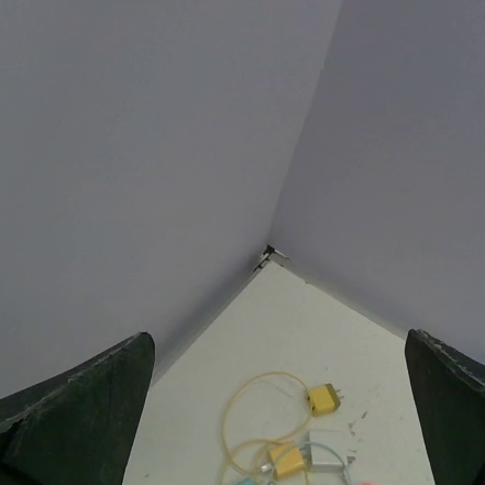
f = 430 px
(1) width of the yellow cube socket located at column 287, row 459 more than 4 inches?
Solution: no
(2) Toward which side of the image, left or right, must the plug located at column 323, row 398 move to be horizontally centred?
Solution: left
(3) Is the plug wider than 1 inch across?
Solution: yes
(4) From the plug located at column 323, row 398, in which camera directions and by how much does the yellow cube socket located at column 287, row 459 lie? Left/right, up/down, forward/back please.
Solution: left 2.2 inches, down 2.4 inches and back 3.4 inches
